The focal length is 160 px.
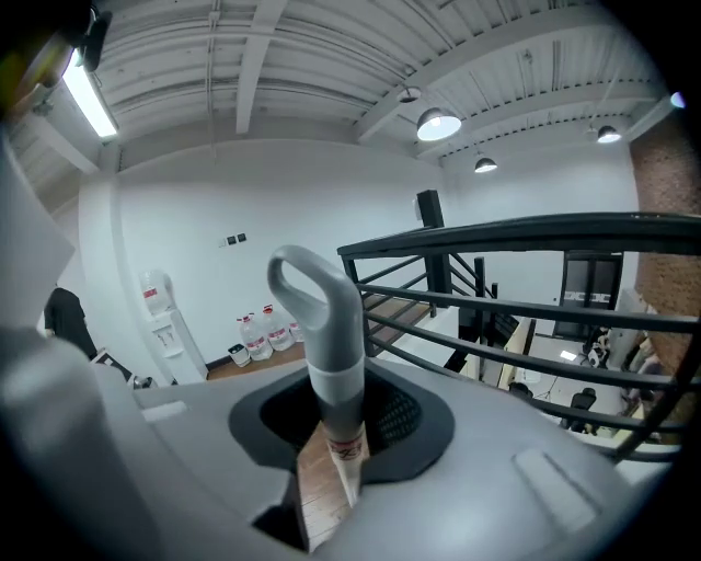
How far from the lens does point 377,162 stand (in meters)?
2.729

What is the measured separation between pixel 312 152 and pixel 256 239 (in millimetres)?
1495

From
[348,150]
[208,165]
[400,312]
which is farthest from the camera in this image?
[348,150]

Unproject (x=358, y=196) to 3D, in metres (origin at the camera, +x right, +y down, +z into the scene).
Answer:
(0.204, -1.299, 2.556)

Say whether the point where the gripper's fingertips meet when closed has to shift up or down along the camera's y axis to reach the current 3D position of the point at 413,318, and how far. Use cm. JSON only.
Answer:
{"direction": "down", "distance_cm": 35.8}

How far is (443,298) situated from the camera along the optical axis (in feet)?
1.702

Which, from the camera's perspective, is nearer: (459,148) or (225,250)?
(225,250)

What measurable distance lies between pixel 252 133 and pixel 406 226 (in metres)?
3.127

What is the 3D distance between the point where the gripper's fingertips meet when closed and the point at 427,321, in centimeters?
164.3

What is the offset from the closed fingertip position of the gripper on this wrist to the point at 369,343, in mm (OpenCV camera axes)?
(159, 389, 924)

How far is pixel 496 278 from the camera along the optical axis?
402.3 centimetres

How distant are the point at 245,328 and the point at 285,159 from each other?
85.70 inches

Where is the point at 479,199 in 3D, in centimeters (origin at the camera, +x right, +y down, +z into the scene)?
(391.0, -223.7, 385.3)

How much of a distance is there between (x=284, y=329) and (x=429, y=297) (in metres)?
1.749

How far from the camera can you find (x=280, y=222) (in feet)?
6.432

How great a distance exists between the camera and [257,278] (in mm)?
1862

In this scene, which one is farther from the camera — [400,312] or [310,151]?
[310,151]

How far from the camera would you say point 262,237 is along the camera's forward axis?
1.857m

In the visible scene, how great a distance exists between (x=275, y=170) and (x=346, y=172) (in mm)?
1115

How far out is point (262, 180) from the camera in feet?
5.814

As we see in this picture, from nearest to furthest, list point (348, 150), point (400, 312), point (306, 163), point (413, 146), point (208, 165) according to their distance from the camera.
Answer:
point (400, 312) → point (208, 165) → point (306, 163) → point (348, 150) → point (413, 146)

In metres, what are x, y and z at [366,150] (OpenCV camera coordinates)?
(0.364, -2.268, 2.571)

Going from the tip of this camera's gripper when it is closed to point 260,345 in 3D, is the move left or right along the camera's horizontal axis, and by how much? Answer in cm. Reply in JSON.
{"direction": "left", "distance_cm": 95.6}

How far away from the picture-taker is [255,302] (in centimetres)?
185.8

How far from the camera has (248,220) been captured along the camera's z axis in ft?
5.734

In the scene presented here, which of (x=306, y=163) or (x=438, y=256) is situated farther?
(x=306, y=163)

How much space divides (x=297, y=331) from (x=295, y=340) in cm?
12.6
